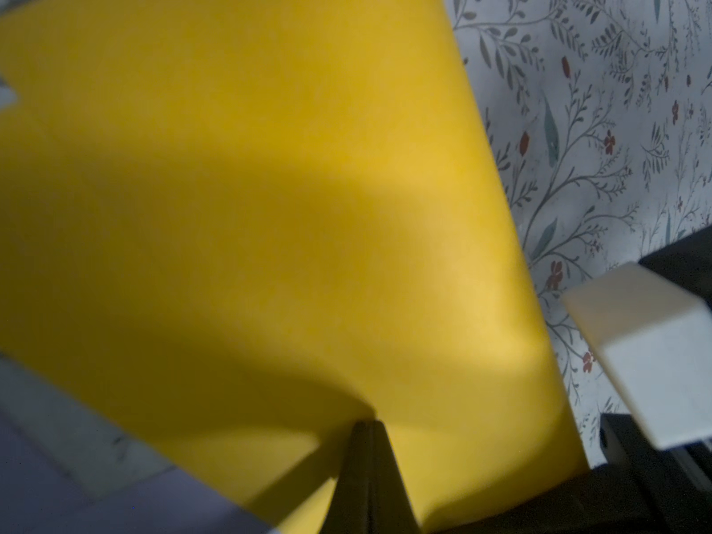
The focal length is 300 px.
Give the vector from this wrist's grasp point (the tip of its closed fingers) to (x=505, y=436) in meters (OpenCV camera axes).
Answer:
(0.051, 0.008, 0.011)

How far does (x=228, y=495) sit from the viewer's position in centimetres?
7.5

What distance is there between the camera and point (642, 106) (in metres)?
0.195

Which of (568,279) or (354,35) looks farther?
(568,279)

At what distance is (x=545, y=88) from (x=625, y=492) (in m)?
0.156

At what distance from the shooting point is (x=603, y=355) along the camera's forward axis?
6.2cm

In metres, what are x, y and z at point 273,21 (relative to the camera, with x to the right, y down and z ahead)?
(-0.018, -0.049, 0.064)

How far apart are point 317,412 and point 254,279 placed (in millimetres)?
37

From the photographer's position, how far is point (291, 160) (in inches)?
2.72

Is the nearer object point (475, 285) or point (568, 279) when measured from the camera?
point (475, 285)

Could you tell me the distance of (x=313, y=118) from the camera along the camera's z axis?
6.9 cm

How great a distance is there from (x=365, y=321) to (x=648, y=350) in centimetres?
6.2

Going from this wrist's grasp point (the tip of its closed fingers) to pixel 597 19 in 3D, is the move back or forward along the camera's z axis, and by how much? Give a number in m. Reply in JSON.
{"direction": "forward", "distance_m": 0.058}

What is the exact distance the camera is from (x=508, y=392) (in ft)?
0.344

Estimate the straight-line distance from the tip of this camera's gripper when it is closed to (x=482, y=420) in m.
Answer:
0.041

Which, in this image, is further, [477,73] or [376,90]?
[477,73]

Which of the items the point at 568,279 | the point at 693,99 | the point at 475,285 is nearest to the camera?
the point at 475,285

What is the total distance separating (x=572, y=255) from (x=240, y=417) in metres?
0.179

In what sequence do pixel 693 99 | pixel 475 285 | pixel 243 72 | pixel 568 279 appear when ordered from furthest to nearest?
pixel 693 99
pixel 568 279
pixel 475 285
pixel 243 72

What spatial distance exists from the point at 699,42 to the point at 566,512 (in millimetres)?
366

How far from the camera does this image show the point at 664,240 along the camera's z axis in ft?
0.800

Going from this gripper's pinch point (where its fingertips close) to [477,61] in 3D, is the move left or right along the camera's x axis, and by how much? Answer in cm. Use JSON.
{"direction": "right", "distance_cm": 4.3}

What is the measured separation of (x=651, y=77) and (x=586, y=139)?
10.4 centimetres

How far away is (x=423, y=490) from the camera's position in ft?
0.325

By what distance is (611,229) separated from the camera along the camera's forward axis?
187 millimetres

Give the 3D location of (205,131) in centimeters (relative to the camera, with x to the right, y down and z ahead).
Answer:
(-3.1, -2.6, 6.3)

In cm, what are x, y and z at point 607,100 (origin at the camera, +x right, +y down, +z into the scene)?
(14.6, -9.1, 16.8)
